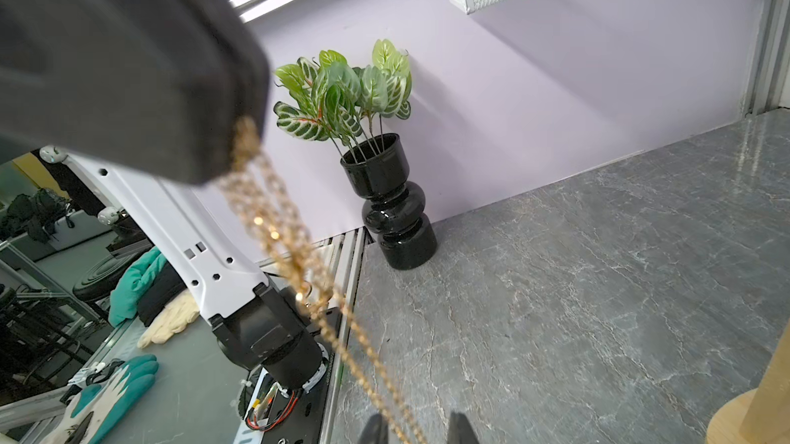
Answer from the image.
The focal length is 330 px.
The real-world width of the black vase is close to 9.6 centimetres.
